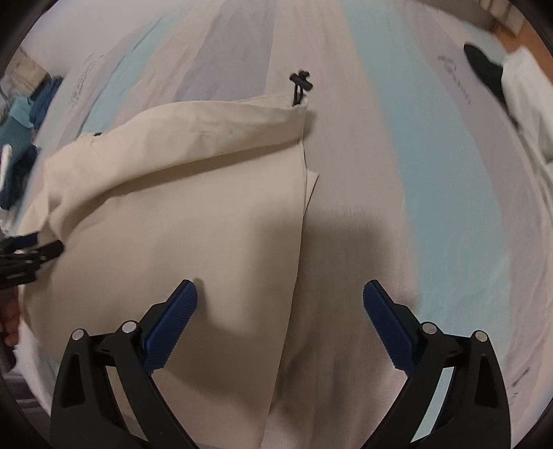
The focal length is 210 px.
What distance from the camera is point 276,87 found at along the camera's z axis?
7.66 inches

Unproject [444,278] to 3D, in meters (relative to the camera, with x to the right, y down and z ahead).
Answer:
(0.115, 0.037, 0.112)

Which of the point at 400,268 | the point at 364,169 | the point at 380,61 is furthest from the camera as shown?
the point at 380,61

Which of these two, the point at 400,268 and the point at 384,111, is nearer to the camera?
the point at 400,268

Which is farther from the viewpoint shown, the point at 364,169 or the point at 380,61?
the point at 380,61

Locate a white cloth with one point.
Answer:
[525,100]

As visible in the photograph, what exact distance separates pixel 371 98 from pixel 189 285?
233mm

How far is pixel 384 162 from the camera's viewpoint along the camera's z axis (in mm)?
148

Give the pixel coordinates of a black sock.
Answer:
(484, 69)

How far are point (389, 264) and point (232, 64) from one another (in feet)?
0.973

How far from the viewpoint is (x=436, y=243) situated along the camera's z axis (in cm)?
12.2

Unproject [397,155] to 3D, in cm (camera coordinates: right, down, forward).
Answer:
(9.8, -5.9, 15.0)

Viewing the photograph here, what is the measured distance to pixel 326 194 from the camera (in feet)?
0.474

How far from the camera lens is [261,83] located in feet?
0.660

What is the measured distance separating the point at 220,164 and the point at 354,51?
0.260m

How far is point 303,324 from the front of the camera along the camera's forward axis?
11.9cm

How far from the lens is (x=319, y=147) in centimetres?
15.8

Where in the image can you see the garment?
(180, 214)

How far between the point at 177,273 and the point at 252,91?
0.646 feet

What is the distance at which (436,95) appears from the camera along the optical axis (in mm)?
180

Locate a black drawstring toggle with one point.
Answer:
[300,81]
